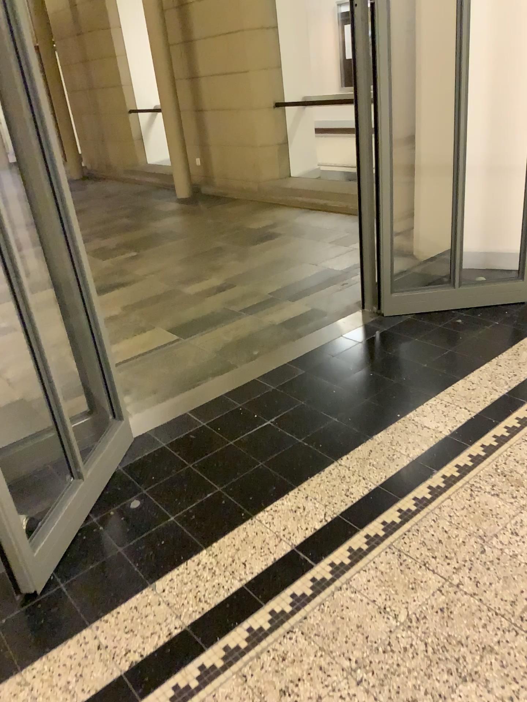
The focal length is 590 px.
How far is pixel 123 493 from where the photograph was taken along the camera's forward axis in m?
2.16

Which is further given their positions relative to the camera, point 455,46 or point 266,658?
point 455,46

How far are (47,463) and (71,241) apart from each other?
32.1 inches

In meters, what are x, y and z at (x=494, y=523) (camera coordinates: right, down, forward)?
(0.72, 0.56, 1.83)

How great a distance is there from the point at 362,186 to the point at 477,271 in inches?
40.1

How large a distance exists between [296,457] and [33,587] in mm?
1008

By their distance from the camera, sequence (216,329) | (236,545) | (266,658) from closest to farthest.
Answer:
1. (266,658)
2. (236,545)
3. (216,329)

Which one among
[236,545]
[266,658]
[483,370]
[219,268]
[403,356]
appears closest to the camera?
[266,658]

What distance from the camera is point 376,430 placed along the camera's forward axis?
92.4 inches

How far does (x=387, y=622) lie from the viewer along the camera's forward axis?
156 cm

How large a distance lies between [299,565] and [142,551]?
515 millimetres

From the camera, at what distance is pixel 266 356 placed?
3.05 m

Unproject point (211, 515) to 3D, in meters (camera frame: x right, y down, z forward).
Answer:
(-0.18, 0.60, 2.02)

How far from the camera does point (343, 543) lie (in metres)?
1.84

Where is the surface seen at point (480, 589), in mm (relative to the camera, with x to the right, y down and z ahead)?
(603, 682, 1619)

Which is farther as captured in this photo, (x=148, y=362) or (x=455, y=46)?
(x=148, y=362)

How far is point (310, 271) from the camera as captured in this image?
4.21 m

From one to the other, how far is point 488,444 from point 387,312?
4.13ft

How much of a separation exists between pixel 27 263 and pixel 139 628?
43.9 inches

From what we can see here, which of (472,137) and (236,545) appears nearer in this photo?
(236,545)

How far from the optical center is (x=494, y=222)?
3703 mm

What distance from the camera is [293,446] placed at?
2.33 metres

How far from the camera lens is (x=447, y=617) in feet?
5.10
